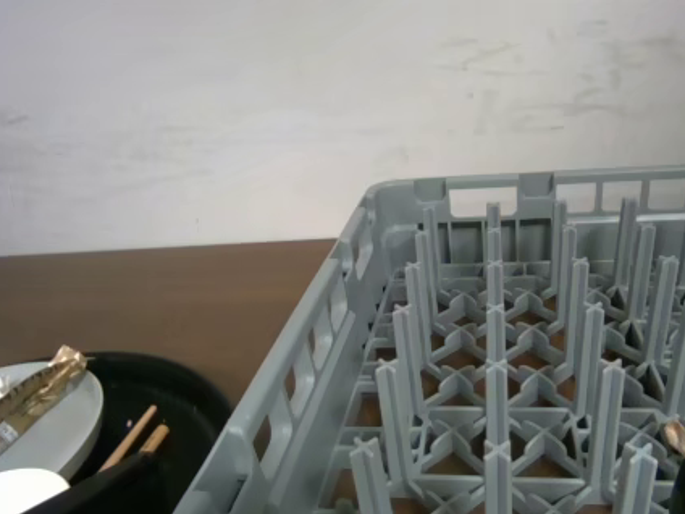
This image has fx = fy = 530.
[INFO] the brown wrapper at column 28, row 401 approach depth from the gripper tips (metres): 0.234
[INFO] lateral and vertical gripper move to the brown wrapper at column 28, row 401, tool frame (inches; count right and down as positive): (-11.1, 6.2)
